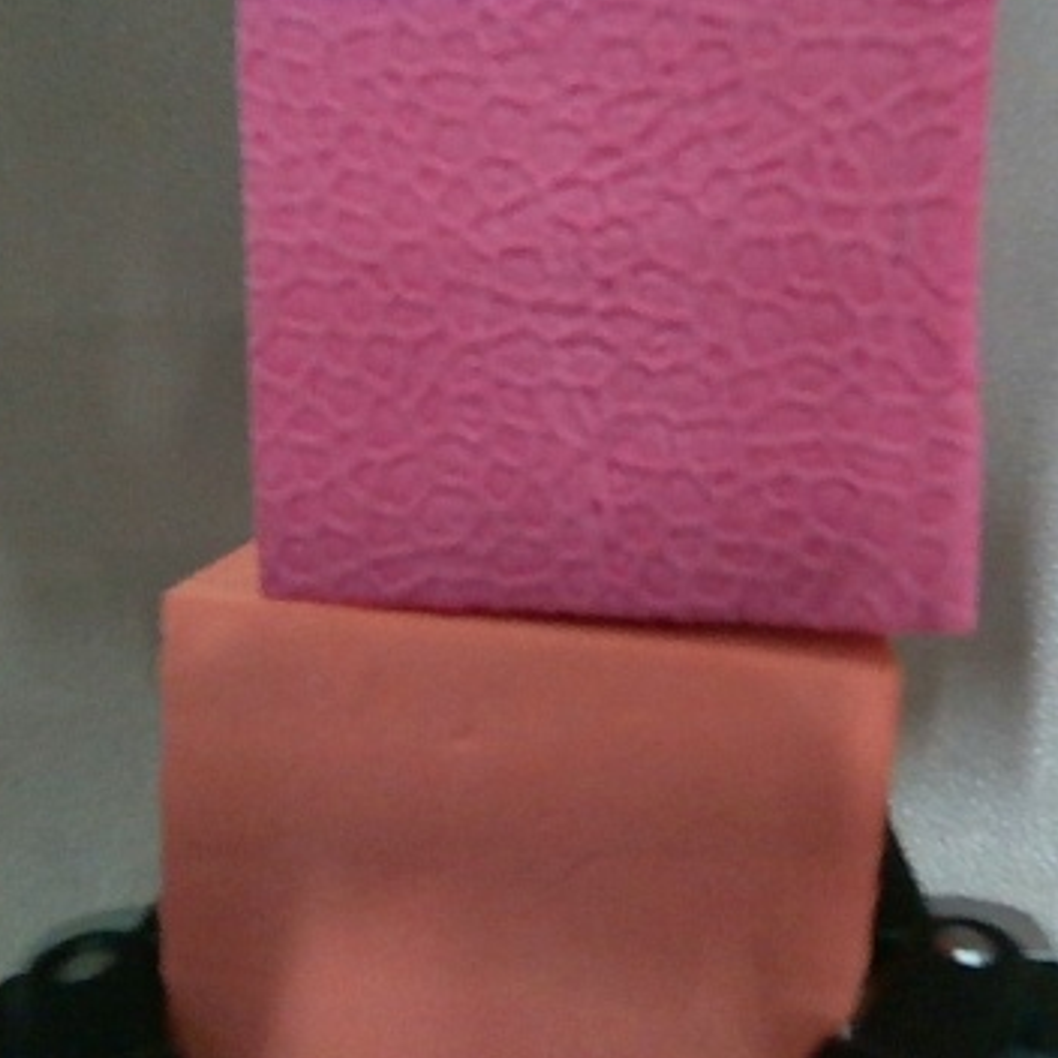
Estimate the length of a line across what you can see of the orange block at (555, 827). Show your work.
Actual size: about 6.1 cm
Endpoints: (164, 824), (882, 831)
Size in pixels = sqrt((882 - 164)^2 + (831 - 824)^2) = 718 px
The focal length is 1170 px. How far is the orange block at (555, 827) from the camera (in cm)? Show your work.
Depth = focal length * actual size / size in pixels = 1170 * 6.1 / 718 = 9.9 cm
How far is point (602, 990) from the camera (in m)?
0.097
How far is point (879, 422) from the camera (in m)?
0.091
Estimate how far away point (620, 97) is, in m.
0.090
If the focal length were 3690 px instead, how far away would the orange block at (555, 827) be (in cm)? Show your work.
Depth = focal length * actual size / size in pixels = 3690 * 6.1 / 718 = 31.3 cm
